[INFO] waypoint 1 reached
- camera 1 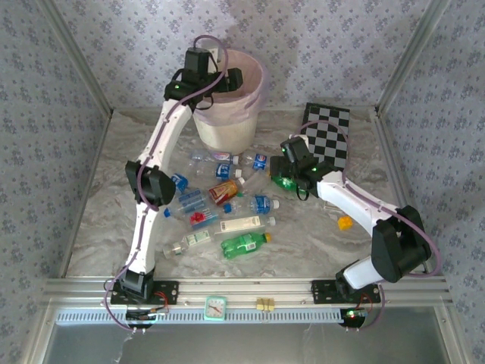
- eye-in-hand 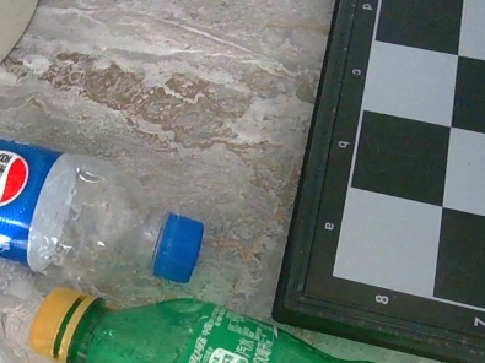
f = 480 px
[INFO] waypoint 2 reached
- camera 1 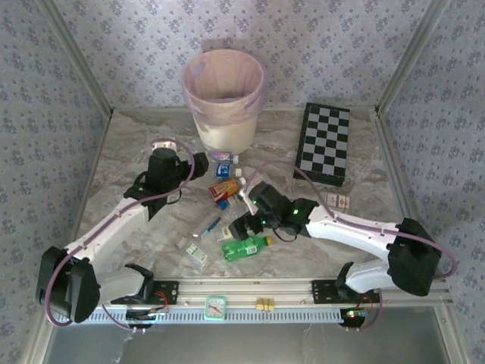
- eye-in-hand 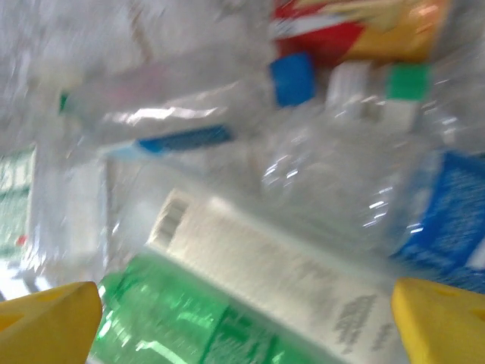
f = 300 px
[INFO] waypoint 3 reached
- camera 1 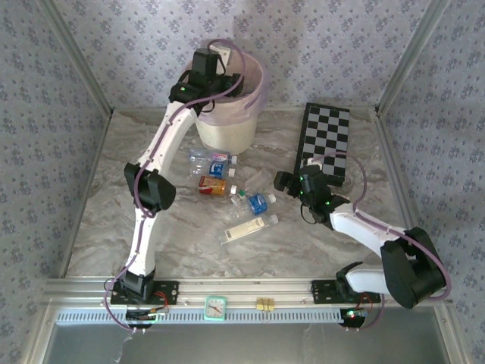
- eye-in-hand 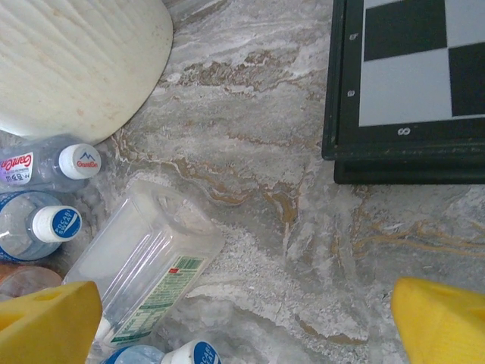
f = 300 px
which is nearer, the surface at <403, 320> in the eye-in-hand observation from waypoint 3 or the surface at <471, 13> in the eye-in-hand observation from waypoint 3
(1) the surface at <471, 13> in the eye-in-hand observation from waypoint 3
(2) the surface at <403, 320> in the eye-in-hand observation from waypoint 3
2
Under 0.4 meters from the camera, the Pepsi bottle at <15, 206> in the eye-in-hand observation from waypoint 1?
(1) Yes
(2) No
1
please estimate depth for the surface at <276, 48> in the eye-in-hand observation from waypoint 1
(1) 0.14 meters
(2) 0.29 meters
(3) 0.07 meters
2
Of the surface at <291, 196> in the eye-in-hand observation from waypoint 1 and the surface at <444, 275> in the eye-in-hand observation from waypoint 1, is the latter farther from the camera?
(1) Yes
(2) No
2
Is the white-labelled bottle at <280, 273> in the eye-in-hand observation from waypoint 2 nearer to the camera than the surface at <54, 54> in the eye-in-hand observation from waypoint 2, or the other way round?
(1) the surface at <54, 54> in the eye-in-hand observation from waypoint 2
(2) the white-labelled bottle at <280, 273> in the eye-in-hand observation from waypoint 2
2
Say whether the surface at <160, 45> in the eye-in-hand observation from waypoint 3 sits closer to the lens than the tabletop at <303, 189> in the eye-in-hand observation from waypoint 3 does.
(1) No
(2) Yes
1
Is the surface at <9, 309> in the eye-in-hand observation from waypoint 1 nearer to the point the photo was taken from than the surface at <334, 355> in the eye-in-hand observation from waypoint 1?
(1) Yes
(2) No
1
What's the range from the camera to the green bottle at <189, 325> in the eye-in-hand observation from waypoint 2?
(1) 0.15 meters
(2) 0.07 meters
1
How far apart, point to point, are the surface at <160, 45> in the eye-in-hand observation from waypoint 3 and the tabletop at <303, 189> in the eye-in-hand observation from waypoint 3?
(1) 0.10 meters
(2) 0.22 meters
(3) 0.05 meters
2
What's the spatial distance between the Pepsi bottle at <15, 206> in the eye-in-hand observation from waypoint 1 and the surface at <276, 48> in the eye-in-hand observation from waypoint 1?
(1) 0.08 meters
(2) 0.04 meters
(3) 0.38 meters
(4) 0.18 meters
4
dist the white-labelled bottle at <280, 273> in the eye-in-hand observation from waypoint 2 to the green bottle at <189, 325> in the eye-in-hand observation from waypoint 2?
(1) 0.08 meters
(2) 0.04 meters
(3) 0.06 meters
3
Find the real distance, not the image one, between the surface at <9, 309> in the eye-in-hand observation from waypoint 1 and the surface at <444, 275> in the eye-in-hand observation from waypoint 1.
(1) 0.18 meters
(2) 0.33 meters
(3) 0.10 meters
1
